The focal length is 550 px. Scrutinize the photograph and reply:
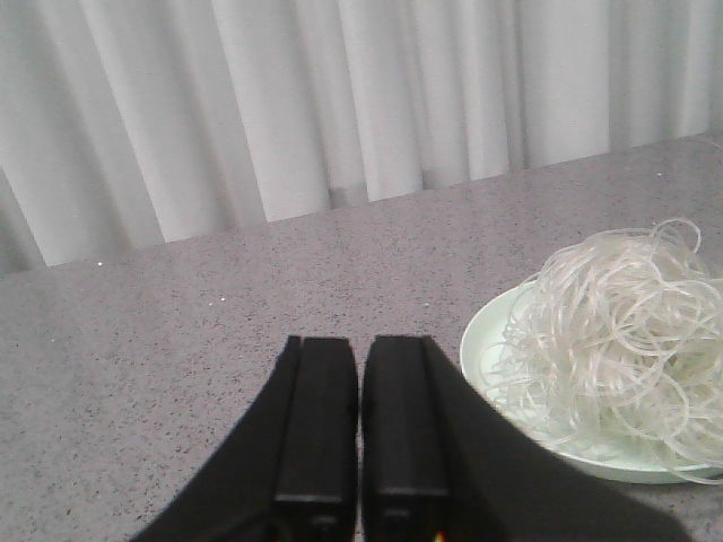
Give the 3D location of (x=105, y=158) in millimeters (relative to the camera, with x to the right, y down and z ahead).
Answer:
(-322, -110, 699)

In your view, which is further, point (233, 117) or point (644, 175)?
point (233, 117)

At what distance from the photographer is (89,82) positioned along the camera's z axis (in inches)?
25.86

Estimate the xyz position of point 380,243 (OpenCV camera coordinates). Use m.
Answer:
(0.019, -0.003, 0.587)

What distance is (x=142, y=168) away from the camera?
0.659 metres

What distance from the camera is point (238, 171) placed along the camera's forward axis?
27.87 inches

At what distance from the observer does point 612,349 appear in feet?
0.940

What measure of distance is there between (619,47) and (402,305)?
0.445 metres

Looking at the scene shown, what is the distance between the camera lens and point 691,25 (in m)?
0.637

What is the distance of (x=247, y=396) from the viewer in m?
0.396

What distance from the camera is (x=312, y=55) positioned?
653 millimetres

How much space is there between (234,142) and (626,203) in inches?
17.78

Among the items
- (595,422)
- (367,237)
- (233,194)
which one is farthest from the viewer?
(233,194)

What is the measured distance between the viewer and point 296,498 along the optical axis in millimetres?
70

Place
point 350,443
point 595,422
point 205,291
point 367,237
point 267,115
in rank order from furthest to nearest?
point 267,115 → point 367,237 → point 205,291 → point 595,422 → point 350,443

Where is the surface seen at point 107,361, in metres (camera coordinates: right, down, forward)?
(-0.217, 0.099, 0.475)

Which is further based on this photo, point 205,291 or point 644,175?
point 644,175

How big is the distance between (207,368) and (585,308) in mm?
286

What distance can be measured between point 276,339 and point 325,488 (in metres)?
0.395

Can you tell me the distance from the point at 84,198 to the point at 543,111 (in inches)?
22.93

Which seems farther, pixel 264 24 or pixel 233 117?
pixel 233 117

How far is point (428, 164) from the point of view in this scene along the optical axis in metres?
0.724

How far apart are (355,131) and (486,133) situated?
0.160 m
